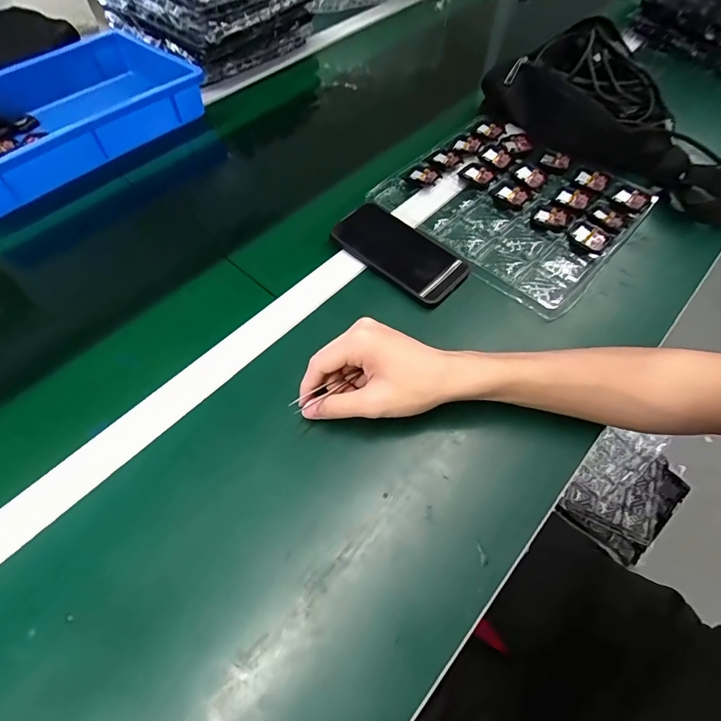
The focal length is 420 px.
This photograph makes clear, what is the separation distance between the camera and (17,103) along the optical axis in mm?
672

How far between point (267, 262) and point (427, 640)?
505mm

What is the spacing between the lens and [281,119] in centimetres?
85.9

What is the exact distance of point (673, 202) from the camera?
555 millimetres

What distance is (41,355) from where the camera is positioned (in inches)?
42.73

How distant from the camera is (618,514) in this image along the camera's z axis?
35.70 inches

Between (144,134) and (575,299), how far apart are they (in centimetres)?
62.7

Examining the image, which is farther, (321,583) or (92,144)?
(92,144)

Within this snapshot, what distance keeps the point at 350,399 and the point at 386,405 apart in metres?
0.032

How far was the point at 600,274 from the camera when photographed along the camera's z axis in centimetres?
48.7

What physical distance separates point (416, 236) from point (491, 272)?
98 millimetres

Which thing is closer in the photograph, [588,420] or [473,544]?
[473,544]

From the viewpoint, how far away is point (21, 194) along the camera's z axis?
550 mm

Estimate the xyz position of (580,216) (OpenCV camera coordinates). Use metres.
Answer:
(0.273, -0.179, 0.524)

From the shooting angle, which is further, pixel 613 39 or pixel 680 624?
pixel 613 39

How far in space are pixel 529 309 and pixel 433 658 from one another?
1.127 ft

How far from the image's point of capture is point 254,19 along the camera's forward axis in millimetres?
699

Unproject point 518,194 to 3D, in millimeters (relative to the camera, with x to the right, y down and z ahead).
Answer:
(205, -215, 549)

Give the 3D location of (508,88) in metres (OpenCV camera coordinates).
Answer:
(0.217, -0.398, 0.620)

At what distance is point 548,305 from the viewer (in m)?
0.470

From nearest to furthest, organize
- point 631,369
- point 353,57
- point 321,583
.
point 321,583 < point 631,369 < point 353,57

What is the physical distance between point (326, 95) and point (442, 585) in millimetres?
942

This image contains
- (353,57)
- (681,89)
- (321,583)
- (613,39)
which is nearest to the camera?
(321,583)
